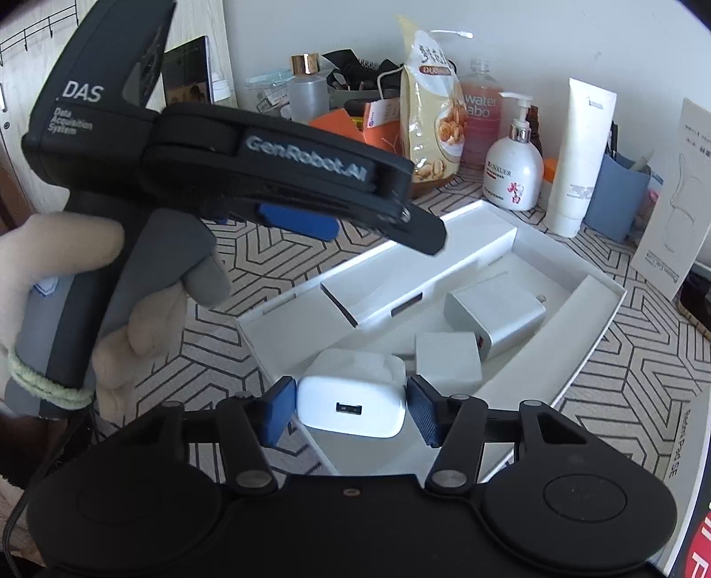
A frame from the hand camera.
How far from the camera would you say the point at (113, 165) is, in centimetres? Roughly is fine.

Depth: 8 centimetres.

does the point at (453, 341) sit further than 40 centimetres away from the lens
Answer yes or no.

no

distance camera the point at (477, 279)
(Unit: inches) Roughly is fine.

Around 11 inches.

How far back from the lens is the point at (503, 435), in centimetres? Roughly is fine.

I'd say 8 centimetres.

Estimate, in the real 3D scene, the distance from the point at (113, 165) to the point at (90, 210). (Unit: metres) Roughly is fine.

Close to 0.03 metres.

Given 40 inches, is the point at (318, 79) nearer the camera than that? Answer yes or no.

yes

